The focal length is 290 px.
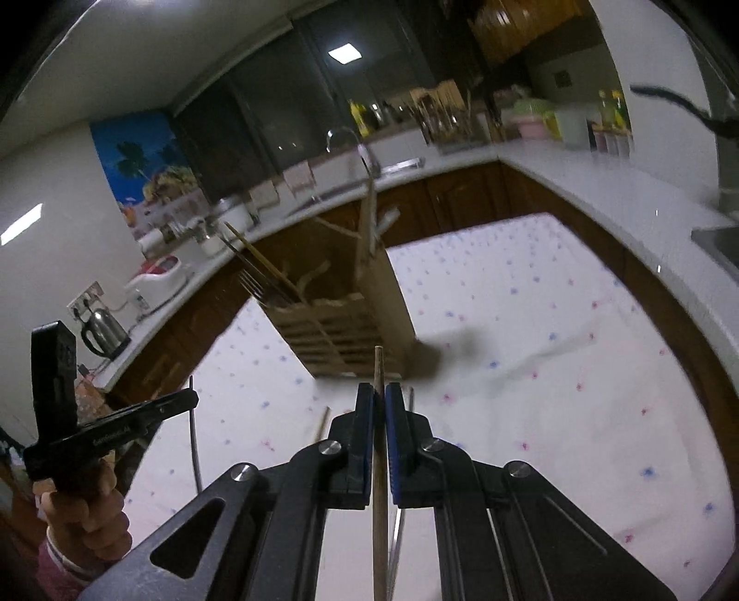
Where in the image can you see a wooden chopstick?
(379,509)

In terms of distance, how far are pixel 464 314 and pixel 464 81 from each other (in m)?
1.819

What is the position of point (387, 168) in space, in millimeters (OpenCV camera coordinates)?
(75, -905, 1571)

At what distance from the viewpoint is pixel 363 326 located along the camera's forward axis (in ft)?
0.940

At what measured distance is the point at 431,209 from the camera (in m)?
1.238

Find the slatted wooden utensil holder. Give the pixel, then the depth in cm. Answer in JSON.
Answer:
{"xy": [351, 333], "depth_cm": 30.0}

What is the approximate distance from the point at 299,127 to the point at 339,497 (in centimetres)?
223.2

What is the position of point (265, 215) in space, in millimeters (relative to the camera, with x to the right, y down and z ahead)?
(-834, -774, 1958)

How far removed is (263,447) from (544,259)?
1.582 ft

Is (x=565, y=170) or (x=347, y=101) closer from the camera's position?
(x=565, y=170)

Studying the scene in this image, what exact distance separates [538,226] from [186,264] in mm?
1841

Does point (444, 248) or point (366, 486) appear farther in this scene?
point (444, 248)

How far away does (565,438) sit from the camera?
0.604 feet

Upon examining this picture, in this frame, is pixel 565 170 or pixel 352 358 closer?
pixel 352 358

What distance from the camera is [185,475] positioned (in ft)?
0.975

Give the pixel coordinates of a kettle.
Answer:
(104,331)

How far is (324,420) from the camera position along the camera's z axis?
31.1 cm

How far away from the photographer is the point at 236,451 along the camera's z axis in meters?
0.313

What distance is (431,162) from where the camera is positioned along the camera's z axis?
1270 millimetres

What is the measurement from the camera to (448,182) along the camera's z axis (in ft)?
3.768
